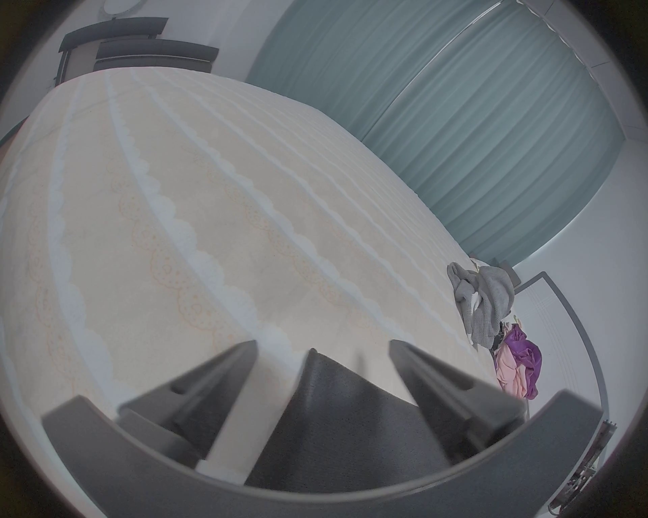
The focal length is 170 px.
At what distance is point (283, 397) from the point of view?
0.076m

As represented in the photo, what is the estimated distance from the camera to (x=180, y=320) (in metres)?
0.070

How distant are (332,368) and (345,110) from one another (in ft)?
5.598

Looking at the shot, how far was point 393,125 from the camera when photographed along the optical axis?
108.8 cm

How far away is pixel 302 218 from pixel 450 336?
0.873ft

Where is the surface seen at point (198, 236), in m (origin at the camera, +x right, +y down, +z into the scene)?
(-0.080, -0.015, 0.098)

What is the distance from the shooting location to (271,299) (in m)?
0.106

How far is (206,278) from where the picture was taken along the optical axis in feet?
0.292

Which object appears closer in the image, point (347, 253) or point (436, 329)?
point (347, 253)

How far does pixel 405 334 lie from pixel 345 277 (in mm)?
86

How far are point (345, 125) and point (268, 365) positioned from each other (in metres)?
1.672

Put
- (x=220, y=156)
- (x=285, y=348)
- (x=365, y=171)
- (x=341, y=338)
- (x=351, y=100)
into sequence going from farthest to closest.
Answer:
1. (x=351, y=100)
2. (x=365, y=171)
3. (x=220, y=156)
4. (x=341, y=338)
5. (x=285, y=348)

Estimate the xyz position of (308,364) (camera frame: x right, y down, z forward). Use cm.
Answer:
(-0.8, 6.1, 9.2)

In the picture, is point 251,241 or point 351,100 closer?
point 251,241

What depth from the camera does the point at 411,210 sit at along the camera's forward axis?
1.755ft

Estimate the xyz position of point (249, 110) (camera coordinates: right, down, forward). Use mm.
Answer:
(-153, -311, 281)

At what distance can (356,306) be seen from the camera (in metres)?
0.144

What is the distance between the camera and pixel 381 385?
11.0 centimetres

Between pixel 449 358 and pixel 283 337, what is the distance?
8.92 inches

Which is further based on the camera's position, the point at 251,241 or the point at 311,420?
the point at 251,241

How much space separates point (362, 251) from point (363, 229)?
4.6 centimetres

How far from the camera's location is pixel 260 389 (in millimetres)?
73

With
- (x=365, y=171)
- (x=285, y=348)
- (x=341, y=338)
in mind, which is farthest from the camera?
(x=365, y=171)
